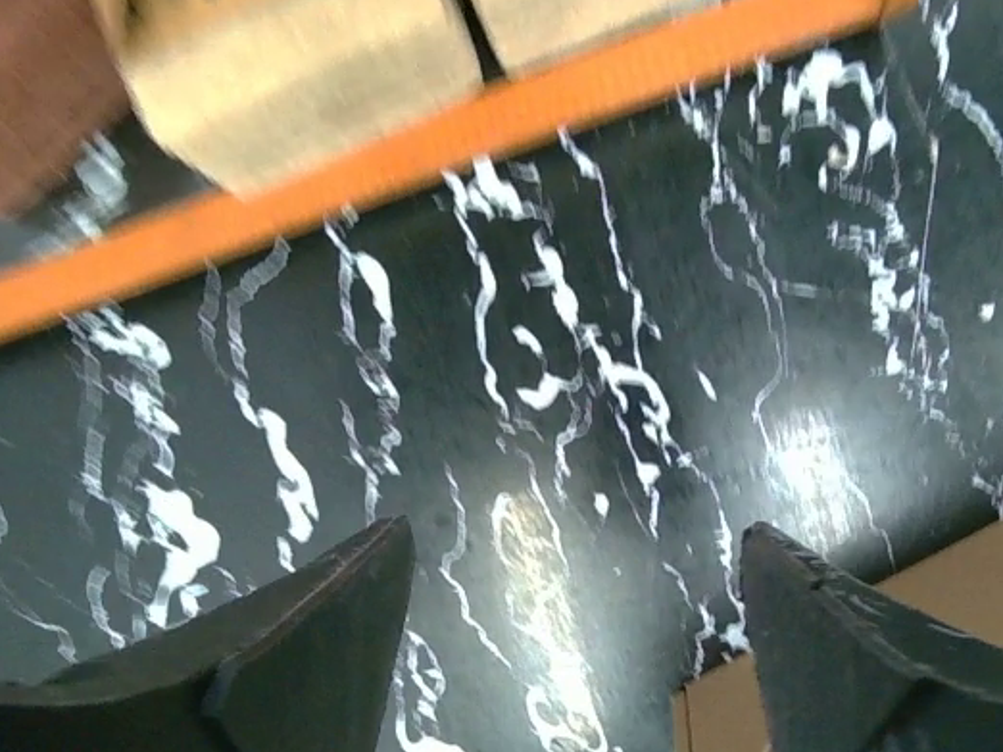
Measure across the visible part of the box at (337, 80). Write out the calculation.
Real span ≈ 10.7 cm
Edges: (125, 80), (479, 80)
Span in the image = 479 - 125 = 354 px
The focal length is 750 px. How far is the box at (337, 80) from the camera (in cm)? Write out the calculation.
Depth = focal length * real span / span in the image = 750 * 10.7 / 354 = 22.7 cm
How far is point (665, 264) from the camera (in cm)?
27.8
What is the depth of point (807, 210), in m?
0.271
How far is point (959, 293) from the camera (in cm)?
26.6
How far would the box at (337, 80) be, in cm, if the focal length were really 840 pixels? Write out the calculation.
Depth = focal length * real span / span in the image = 840 * 10.7 / 354 = 25.4 cm
